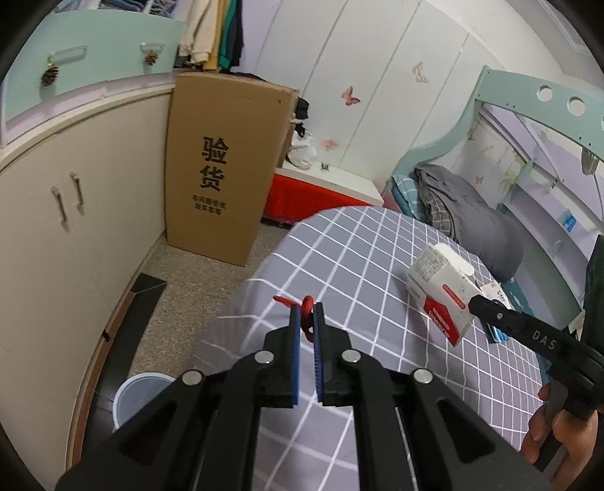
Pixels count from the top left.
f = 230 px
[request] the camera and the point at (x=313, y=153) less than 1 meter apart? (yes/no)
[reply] No.
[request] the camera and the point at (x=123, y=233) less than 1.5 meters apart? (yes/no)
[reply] Yes.
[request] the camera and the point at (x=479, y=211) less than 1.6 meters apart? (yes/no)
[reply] Yes.
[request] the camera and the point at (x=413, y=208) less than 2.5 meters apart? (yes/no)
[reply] Yes.
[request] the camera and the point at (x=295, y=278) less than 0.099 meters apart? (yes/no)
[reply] No.
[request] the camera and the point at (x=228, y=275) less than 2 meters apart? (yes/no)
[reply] Yes.
